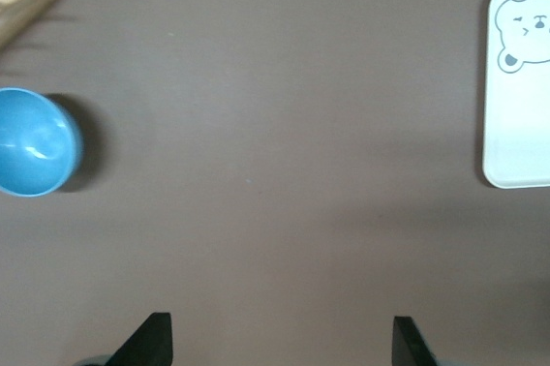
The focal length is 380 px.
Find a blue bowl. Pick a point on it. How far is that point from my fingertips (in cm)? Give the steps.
Where the fingertips would meet: pixel (283, 336), depth ≈ 16.4 cm
Blue bowl: pixel (28, 141), depth ≈ 50.1 cm
Forward = object depth - fingertip depth = 50.1 - 16.4 = 33.7 cm
Right of the fingertips ≈ -36.5 cm
Down from the fingertips ≈ -13.4 cm
Distance = sqrt(forward^2 + right^2 + down^2) = sqrt(33.7^2 + (-36.5)^2 + (-13.4)^2) = 51.5 cm
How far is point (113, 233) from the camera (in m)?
0.543
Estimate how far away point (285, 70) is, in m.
0.498
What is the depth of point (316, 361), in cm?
58.4
